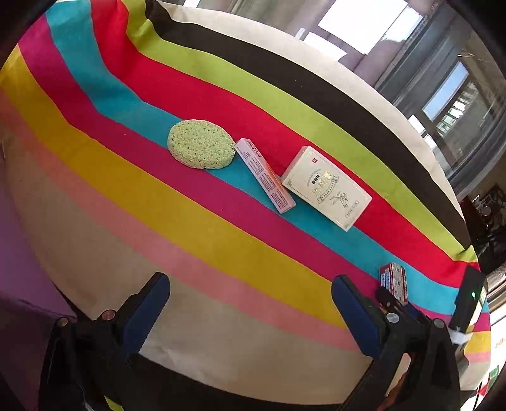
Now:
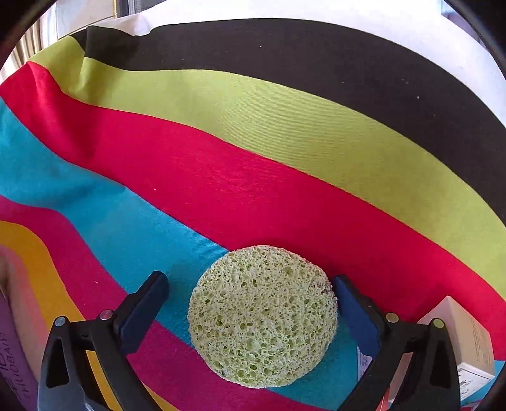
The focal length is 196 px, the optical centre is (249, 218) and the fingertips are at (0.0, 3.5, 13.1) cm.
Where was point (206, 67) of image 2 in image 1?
[211, 53]
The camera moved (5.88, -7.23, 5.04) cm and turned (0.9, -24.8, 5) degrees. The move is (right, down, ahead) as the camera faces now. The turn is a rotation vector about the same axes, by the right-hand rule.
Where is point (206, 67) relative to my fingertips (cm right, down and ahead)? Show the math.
Same point in image 1: (211, 53)
Lens distortion: too large to triangulate
Estimated depth ≈ 14.1 cm
Right of the camera ≈ -4.1 cm
Down from the camera ≈ -14.3 cm
From the fingertips = (right, down, depth) - fingertips = (-4.1, -14.3, 14.1) - (0.0, 3.5, 13.1) = (-4.1, -17.8, 1.0) cm
Between the fingers? no
